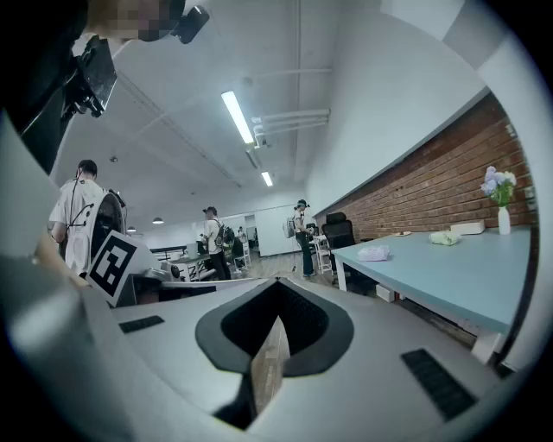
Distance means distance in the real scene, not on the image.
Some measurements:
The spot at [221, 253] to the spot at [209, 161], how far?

2.71 m

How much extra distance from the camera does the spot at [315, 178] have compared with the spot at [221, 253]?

1.26 m

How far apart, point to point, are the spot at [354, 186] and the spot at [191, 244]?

3.03 m

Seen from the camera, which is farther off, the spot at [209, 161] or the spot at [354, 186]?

the spot at [209, 161]

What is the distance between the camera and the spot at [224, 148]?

3.11 m

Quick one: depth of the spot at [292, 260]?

4.25 m

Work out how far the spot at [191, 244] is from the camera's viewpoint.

2.27 m

